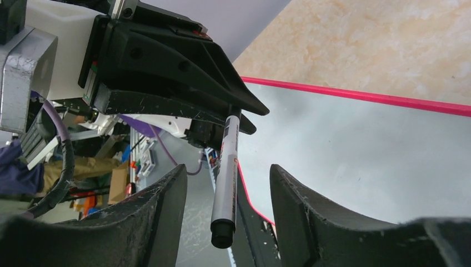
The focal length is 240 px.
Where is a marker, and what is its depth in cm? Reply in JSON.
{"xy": [228, 166], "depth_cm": 13.6}
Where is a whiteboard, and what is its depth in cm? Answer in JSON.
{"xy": [380, 155], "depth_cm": 22.0}
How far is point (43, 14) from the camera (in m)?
0.114
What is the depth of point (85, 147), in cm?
323.0
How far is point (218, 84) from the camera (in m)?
0.174
